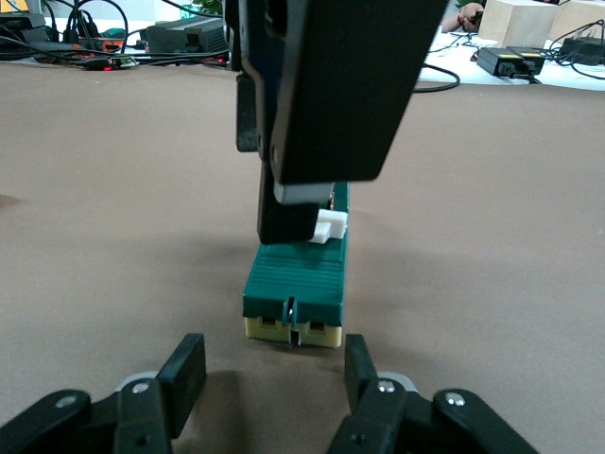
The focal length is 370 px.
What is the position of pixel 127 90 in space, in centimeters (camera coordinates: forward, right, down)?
(51.9, -25.4, -20.1)

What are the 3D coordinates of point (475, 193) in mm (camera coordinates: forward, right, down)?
(285, 133, -29)

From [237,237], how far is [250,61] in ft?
0.44

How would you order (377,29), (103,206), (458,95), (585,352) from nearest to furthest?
(377,29), (585,352), (103,206), (458,95)

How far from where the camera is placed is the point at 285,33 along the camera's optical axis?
10.1 centimetres

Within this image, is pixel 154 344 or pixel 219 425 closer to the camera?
pixel 219 425

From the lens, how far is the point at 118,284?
19.9 centimetres

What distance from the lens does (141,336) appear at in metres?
0.17

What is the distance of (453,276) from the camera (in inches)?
8.13

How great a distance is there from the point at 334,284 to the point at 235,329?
0.05 metres

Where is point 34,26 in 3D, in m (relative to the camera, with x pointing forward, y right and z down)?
(0.776, -0.576, -0.436)

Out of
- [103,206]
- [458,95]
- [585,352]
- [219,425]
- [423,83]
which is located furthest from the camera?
[423,83]

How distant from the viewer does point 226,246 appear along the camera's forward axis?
228mm

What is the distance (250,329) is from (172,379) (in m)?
0.05

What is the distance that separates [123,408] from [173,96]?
0.47 m

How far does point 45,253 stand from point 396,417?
221 mm

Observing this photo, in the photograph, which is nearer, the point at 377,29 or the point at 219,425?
the point at 377,29

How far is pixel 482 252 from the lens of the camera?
8.84 inches

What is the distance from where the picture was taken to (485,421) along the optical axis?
0.10 meters

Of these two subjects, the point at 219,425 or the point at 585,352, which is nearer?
the point at 219,425

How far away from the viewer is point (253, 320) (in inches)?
6.32

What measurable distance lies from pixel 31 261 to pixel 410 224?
236mm

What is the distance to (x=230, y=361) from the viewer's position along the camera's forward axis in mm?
160
